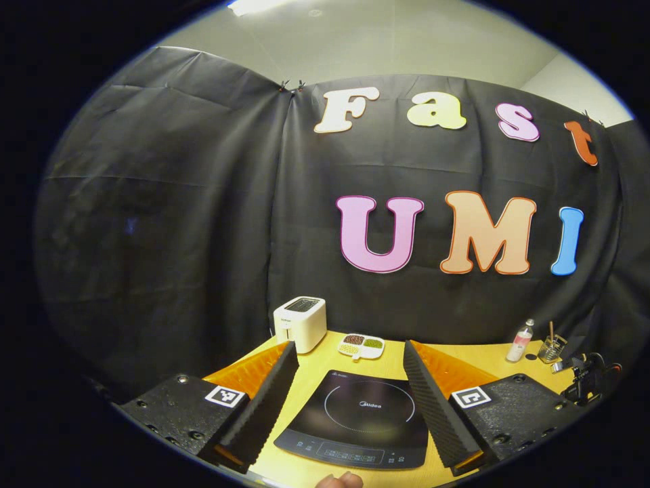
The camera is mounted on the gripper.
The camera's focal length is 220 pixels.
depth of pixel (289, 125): 92.0 centimeters
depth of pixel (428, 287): 66.3 centimeters
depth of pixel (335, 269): 80.4 centimeters
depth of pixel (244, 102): 71.7 centimeters
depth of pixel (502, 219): 53.5 centimeters
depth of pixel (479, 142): 54.6 centimeters
